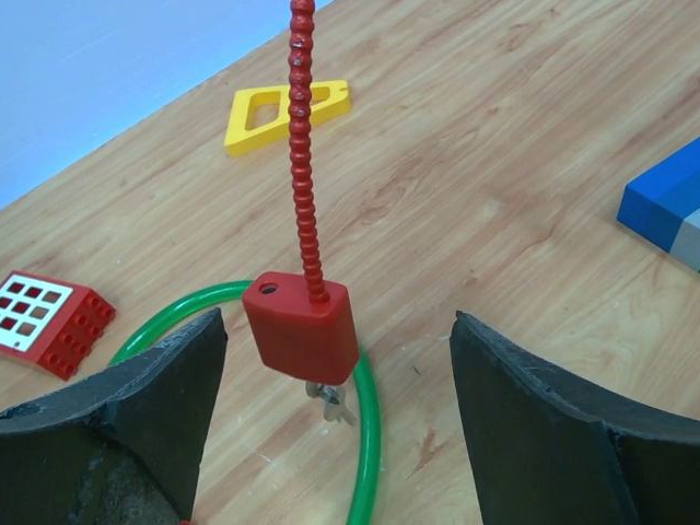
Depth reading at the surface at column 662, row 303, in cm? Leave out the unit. 27.1
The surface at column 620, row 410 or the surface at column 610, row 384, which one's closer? surface at column 620, row 410
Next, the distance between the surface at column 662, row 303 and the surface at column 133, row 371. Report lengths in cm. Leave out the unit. 28.4
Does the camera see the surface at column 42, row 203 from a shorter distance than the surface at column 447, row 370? No.
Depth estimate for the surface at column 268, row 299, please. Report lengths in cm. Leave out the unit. 15.4
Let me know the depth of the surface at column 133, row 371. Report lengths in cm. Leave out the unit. 9.5
